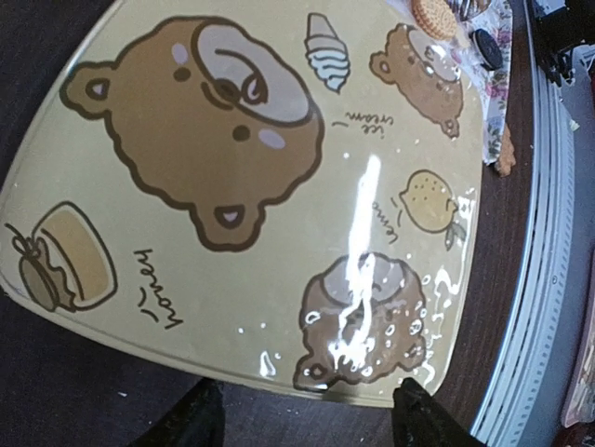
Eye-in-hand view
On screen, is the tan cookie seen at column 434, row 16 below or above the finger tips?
above
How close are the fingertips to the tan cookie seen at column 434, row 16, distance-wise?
roughly 0.28 meters
